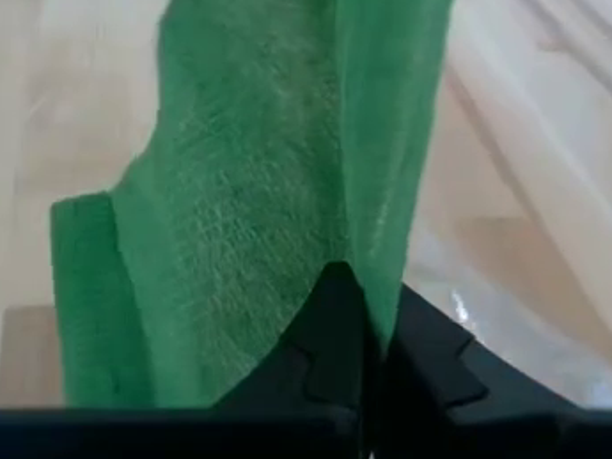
Which is farther out, the surface at 375,62 or the surface at 311,387?
The surface at 375,62 sits farther back.
At what distance from the camera does the surface at 479,107 appear?
Roughly 32.1 cm.
Please report the distance between the lens and the surface at 102,263.
It's 19.4 cm away.
